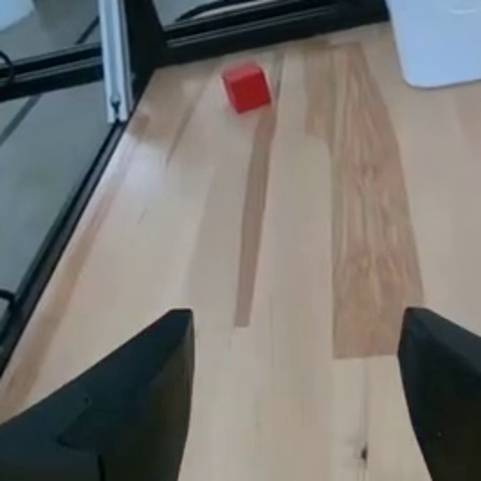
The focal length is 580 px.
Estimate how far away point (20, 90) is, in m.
0.671
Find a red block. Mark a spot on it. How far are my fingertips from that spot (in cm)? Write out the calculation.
Where the fingertips would meet: at (298, 337), depth ≈ 10.9 cm
Red block: at (245, 81), depth ≈ 49.0 cm
Ahead = object depth - fingertip depth = 49.0 - 10.9 = 38.1 cm
Right of the fingertips ≈ -0.7 cm
Down from the fingertips ≈ -15.0 cm
Distance = sqrt(ahead^2 + right^2 + down^2) = sqrt(38.1^2 + (-0.7)^2 + (-15.0)^2) = 41.0 cm
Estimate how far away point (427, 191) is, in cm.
35.8
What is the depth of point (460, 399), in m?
0.080
